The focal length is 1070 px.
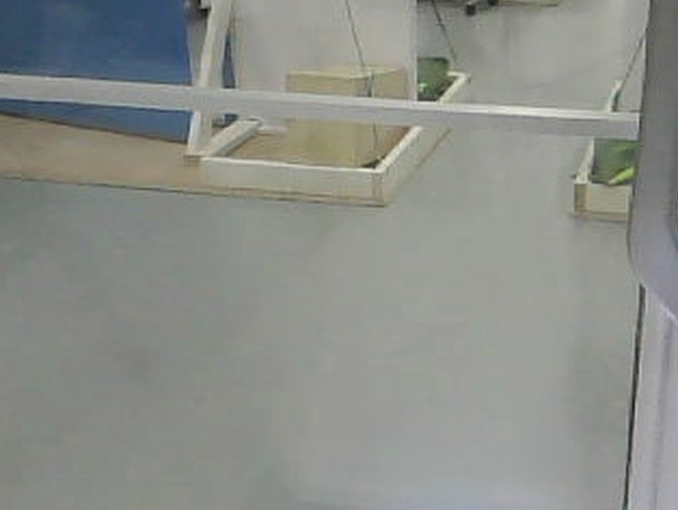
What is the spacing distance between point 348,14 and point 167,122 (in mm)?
124

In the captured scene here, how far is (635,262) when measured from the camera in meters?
0.47

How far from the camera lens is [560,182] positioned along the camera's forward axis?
0.55m

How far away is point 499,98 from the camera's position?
1.713 ft

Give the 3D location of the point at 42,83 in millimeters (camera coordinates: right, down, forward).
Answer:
(-155, -90, 604)

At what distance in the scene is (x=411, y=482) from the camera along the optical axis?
0.67m

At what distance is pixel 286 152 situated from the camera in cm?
56.9

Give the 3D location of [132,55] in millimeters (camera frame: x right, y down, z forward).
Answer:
(-104, -102, 579)

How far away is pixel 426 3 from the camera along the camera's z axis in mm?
510

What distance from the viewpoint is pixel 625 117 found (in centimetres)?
51.2

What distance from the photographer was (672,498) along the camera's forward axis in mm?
556

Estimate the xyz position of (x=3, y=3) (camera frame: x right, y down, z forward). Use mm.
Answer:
(-171, -129, 595)

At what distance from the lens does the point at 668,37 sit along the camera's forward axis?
0.43 metres
